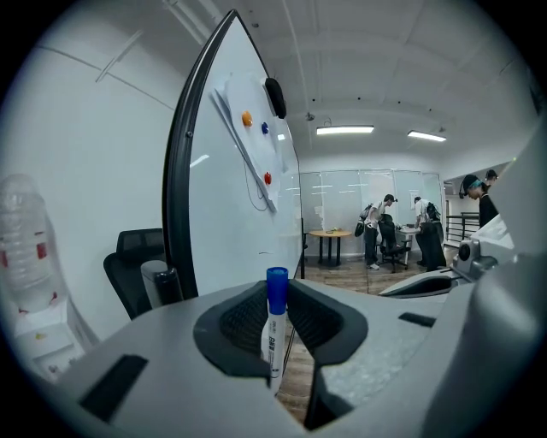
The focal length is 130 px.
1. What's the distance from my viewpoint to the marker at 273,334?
0.11 meters
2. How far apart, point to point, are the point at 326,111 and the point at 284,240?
3.66 meters
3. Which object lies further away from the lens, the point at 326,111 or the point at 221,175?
the point at 326,111
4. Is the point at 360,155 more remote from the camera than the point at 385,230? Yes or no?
yes
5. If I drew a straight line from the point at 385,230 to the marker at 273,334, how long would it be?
2.93 meters
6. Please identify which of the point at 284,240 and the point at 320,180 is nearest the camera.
the point at 284,240
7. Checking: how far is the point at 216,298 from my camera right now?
0.07 meters
